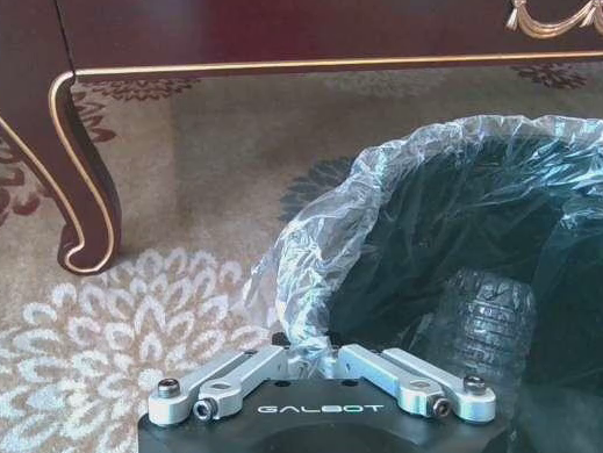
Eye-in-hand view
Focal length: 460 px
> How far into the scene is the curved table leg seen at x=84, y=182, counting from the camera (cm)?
57.2cm
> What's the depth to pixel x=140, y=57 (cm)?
48.0cm
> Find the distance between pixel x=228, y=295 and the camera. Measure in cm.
67.3cm
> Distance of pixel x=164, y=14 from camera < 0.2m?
No
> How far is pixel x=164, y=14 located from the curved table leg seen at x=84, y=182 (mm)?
239mm
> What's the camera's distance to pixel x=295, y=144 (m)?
0.981m
